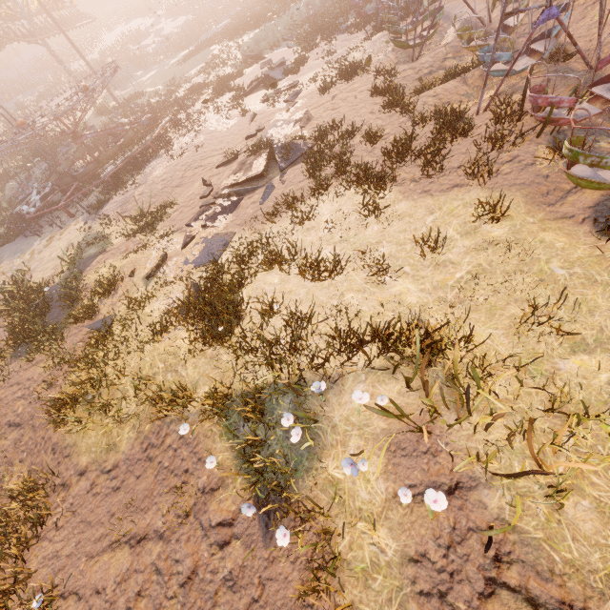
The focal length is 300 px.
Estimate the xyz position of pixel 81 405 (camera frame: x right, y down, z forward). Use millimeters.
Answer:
(-5001, 2250, 6824)

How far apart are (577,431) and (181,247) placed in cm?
1105

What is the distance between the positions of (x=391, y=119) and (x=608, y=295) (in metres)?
8.71

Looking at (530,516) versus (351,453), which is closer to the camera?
(530,516)

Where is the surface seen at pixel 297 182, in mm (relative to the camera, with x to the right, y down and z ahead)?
(-245, -4201, 10461)

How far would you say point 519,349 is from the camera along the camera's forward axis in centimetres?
468

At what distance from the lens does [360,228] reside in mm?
7887

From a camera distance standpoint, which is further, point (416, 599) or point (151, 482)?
point (151, 482)

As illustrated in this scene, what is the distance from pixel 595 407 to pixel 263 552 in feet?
16.1

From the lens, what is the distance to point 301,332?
5.83 m

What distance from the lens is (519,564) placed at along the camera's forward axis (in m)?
3.20

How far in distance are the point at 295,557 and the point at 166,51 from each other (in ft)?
181

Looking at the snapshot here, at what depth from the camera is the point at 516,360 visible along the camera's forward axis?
15.1ft

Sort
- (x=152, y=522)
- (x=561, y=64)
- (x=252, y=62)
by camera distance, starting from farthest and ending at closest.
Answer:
(x=252, y=62)
(x=561, y=64)
(x=152, y=522)

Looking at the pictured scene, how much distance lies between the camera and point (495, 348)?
15.7 feet

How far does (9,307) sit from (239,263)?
11.1 metres

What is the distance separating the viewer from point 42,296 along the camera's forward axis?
40.3 ft

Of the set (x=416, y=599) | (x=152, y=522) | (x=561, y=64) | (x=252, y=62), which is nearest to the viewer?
(x=416, y=599)

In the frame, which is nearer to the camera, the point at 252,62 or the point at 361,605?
the point at 361,605

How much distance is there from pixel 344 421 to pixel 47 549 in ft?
20.2

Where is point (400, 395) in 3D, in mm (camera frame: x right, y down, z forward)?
(1439, 1353, 4582)

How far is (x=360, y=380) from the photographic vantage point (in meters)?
4.97

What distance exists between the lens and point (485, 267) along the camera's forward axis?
5.86 metres
